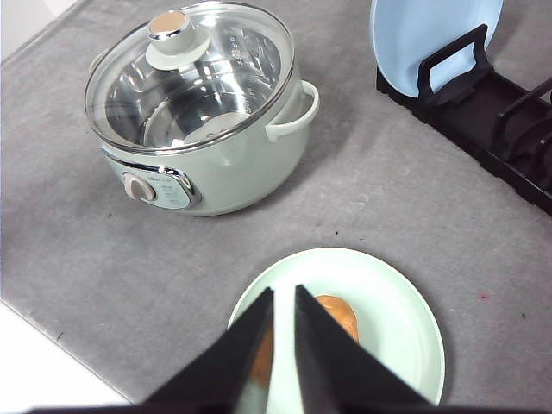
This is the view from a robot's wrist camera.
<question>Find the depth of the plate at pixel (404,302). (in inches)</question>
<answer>Roughly 14.8 in.</answer>
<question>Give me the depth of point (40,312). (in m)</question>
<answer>It's about 0.457 m away.</answer>
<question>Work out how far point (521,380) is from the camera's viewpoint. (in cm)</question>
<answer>33.9 cm or so.</answer>
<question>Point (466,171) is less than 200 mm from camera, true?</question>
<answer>nope</answer>
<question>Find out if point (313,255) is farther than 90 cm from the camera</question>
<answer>nope</answer>
